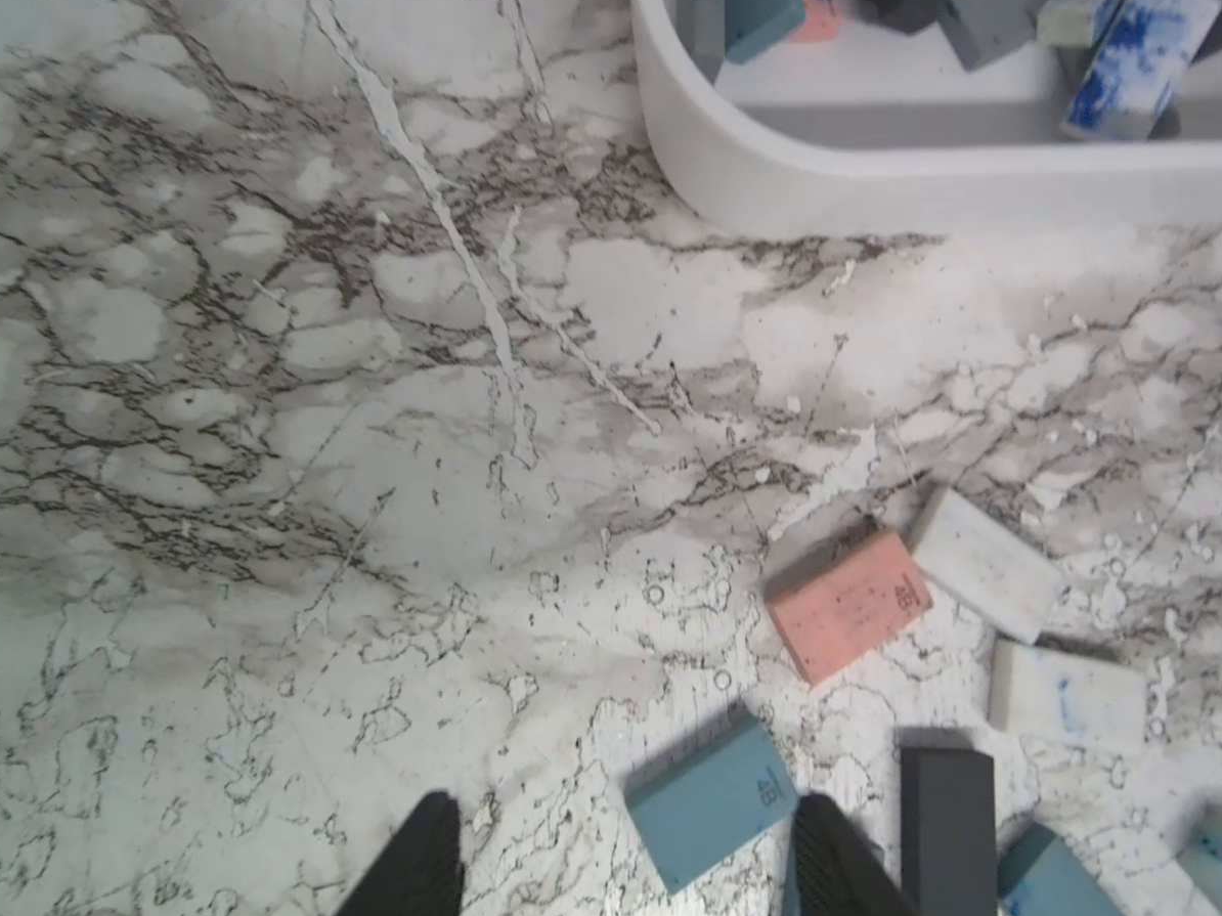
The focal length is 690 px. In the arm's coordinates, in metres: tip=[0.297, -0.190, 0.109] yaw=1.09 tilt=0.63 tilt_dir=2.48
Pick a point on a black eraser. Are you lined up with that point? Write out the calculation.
Black eraser: pixel (949, 839)
Spot straight below the gripper: (567, 685)
Error right in the image: about 0.105 m
Error up in the image: about -0.040 m
Image right, in the arm's axes = (cos(yaw), sin(yaw)) = (cos(1.09), sin(1.09)) = (0.462, 0.887)
Image up, in the arm's axes = (-sin(yaw), cos(yaw)) = (-0.887, 0.462)
Move = error right * image right + error up * image up = 0.105 * (0.462, 0.887) + (-0.040) * (-0.887, 0.462) = (0.084, 0.075) m
New position = tip + move = (0.297, -0.190) + (0.084, 0.075) = (0.381, -0.115) m
Distance to move = sqrt(0.084^2 + 0.075^2) = 0.113 m
Lined up (within 0.02 m)? 0.113 >= 0.02, so no
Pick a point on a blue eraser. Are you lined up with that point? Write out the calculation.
Blue eraser: pixel (711, 796)
Spot straight below the gripper: (567, 685)
Error right in the image: about 0.038 m
Error up in the image: about -0.026 m
Image right, in the arm's axes = (cos(yaw), sin(yaw)) = (cos(1.09), sin(1.09)) = (0.462, 0.887)
Image up, in the arm's axes = (-sin(yaw), cos(yaw)) = (-0.887, 0.462)
Move = error right * image right + error up * image up = 0.038 * (0.462, 0.887) + (-0.026) * (-0.887, 0.462) = (0.041, 0.022) m
New position = tip + move = (0.297, -0.190) + (0.041, 0.022) = (0.338, -0.168) m
Distance to move = sqrt(0.041^2 + 0.022^2) = 0.047 m
Lined up (within 0.02 m)? 0.047 >= 0.02, so no
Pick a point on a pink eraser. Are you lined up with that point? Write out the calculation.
Pink eraser: pixel (849, 604)
Spot straight below the gripper: (567, 685)
Error right in the image: about 0.079 m
Error up in the image: about 0.021 m
Image right, in the arm's axes = (cos(yaw), sin(yaw)) = (cos(1.09), sin(1.09)) = (0.462, 0.887)
Image up, in the arm's axes = (-sin(yaw), cos(yaw)) = (-0.887, 0.462)
Move = error right * image right + error up * image up = 0.079 * (0.462, 0.887) + 0.021 * (-0.887, 0.462) = (0.018, 0.080) m
New position = tip + move = (0.297, -0.190) + (0.018, 0.080) = (0.315, -0.110) m
Distance to move = sqrt(0.018^2 + 0.080^2) = 0.082 m
Lined up (within 0.02 m)? 0.082 >= 0.02, so no
